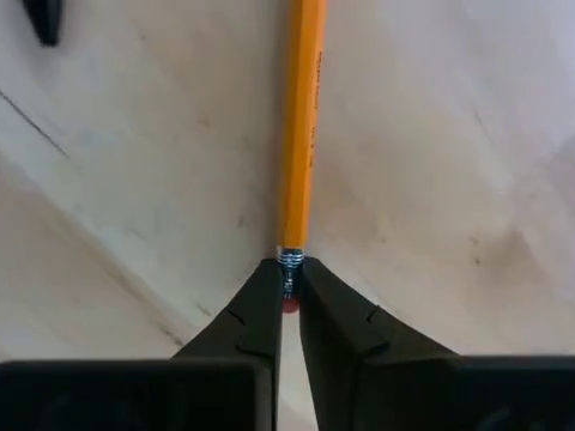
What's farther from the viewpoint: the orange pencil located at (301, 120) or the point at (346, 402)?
The orange pencil located at (301, 120)
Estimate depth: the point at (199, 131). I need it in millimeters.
About 96 mm
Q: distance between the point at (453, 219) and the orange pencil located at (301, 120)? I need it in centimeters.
About 5.5 cm
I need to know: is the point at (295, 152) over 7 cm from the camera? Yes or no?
Yes
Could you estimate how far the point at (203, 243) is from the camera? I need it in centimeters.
About 10.5 cm
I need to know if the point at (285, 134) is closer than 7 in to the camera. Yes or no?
Yes
